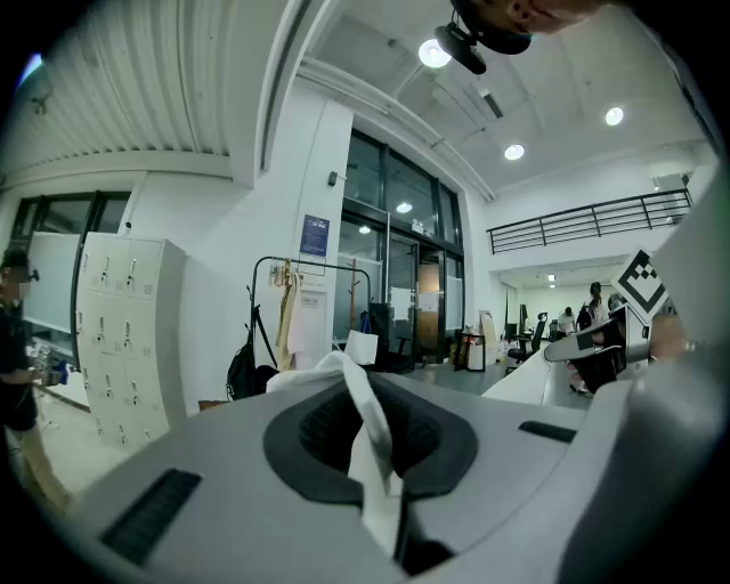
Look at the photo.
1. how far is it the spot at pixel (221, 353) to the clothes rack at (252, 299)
About 73cm
